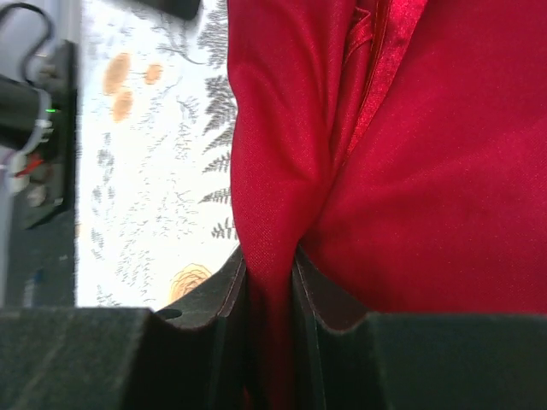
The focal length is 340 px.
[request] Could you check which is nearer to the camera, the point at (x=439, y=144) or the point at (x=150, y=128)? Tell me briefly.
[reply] the point at (x=439, y=144)
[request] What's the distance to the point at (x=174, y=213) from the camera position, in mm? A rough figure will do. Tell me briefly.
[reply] Close to 203 mm.
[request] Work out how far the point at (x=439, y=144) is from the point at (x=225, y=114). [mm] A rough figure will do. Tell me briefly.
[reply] I'd say 120 mm.
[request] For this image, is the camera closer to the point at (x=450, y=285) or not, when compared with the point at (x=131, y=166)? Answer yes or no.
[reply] yes
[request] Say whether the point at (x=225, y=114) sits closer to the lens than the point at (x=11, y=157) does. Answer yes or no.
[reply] yes
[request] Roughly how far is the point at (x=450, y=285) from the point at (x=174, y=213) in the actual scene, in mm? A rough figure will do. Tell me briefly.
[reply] About 152 mm apart.
